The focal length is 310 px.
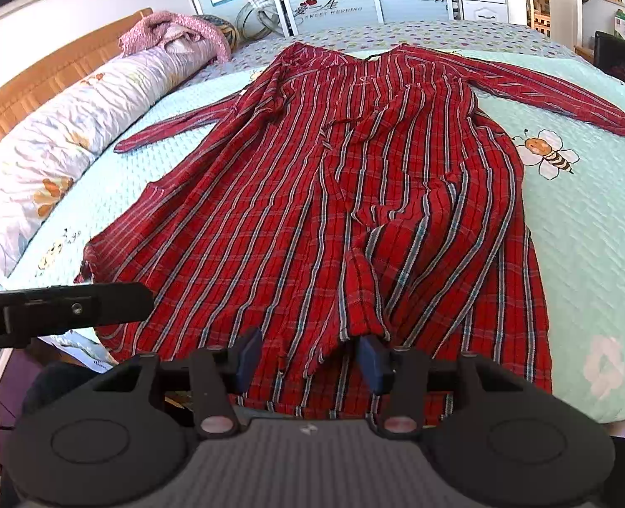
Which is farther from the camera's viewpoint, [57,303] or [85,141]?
[85,141]

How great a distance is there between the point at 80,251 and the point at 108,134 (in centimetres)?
54.2

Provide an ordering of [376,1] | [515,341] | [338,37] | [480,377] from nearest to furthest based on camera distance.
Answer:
1. [480,377]
2. [515,341]
3. [338,37]
4. [376,1]

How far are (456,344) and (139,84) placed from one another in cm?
117.1

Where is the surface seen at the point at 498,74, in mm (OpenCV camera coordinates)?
(393, -384, 496)

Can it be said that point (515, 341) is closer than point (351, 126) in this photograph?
Yes

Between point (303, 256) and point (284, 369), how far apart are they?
10.8 cm

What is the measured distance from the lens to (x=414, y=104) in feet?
1.210

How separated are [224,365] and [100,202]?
0.624m

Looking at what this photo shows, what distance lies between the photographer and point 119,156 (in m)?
0.685

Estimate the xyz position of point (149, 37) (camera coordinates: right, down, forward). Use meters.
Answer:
(-0.640, -0.859, 0.887)

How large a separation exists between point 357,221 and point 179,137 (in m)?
0.544

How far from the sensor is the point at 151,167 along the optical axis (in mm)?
562

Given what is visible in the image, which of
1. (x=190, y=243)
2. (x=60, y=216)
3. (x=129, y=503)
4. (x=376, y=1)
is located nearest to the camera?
(x=129, y=503)

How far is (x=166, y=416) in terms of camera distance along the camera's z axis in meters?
0.053

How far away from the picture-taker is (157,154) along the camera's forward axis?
60.3cm

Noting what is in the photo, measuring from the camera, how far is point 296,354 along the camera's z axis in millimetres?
219

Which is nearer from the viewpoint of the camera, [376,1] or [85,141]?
[85,141]

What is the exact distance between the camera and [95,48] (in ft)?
3.465

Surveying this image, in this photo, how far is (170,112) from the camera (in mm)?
810

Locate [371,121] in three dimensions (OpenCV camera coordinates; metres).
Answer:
(0.073, -0.165, 0.360)

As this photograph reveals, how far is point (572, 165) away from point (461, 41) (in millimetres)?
782

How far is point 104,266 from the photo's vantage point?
1.135ft
